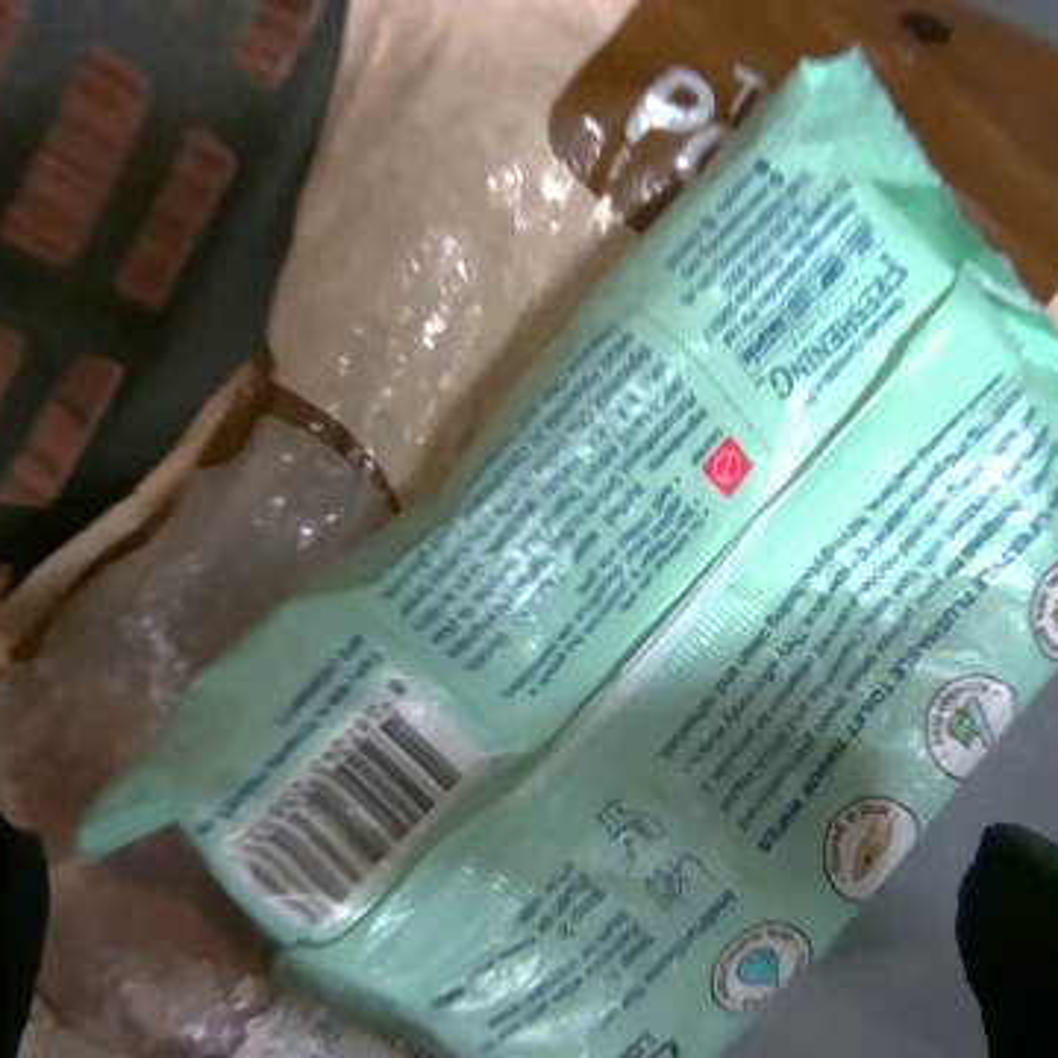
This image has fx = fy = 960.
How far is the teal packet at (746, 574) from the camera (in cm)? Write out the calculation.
True size ≈ 11.9 cm
Endpoints: (328, 1001), (1024, 292)
Size in the image = √((1024 − 328)² + (1001 − 292)²) = 994 px
Depth = focal length × true size ÷ size in the image = 960 × 11.9 ÷ 994 = 11.5 cm
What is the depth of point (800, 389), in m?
0.107
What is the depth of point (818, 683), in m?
0.107
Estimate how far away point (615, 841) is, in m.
0.105
